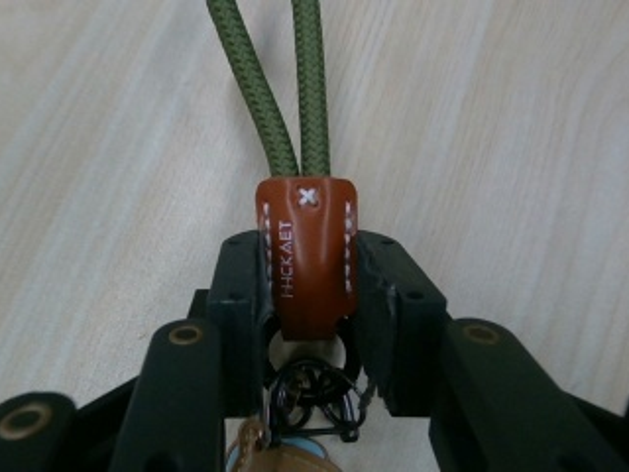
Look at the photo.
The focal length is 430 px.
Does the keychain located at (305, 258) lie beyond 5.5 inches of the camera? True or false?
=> False
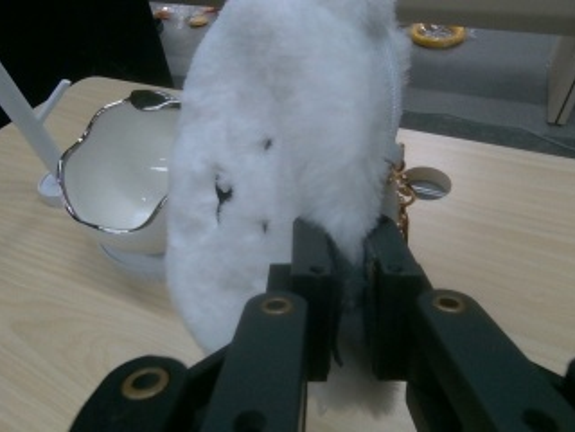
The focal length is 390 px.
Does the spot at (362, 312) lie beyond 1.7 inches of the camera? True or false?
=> True
